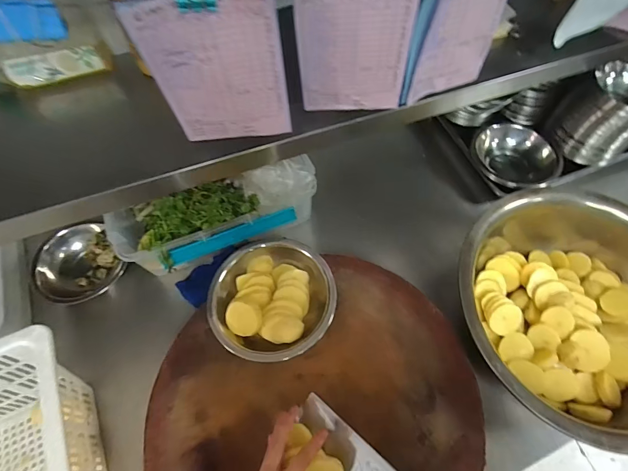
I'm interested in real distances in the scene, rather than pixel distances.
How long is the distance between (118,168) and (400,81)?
537mm

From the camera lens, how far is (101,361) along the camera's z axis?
70.8 cm

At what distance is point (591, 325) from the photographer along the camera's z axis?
60.6 cm

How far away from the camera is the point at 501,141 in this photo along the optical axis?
0.811 meters

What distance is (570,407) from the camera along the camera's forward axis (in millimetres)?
537

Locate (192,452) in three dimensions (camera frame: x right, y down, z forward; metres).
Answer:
(-0.168, 0.303, 0.519)

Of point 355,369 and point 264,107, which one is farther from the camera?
point 355,369

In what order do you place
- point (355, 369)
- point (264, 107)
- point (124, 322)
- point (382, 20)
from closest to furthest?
point (382, 20) < point (264, 107) < point (355, 369) < point (124, 322)

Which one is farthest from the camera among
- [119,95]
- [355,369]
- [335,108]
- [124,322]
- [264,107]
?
[124,322]

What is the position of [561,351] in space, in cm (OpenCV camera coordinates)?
(42.3, 19.8, 58.7)

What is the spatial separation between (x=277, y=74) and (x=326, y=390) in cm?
43.7

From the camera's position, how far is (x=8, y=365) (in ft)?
1.766

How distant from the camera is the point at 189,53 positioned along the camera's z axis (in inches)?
14.38

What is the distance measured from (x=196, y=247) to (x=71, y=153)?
0.285 m

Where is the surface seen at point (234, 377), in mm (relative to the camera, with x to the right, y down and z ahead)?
(-120, 219, 567)

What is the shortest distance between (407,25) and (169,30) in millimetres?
242

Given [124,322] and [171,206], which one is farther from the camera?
[124,322]

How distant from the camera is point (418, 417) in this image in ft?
1.726

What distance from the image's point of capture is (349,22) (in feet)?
1.252

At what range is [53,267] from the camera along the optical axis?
2.354 feet

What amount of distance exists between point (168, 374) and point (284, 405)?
182 millimetres

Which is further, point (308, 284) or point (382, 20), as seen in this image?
point (308, 284)

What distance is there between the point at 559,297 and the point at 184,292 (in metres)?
0.690
